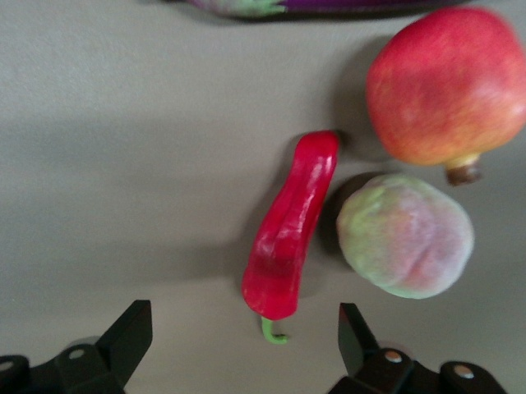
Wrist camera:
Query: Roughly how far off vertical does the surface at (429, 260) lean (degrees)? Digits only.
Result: 82
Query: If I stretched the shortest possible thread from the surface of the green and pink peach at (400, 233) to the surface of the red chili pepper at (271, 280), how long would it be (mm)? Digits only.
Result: 11
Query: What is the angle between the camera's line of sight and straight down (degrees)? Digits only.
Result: 20
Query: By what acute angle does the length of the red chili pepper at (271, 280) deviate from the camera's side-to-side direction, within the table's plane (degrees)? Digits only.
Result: 81
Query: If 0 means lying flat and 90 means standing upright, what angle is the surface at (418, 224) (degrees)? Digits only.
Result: 30
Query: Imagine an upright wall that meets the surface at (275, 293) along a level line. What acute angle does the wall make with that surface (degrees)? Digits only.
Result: 84
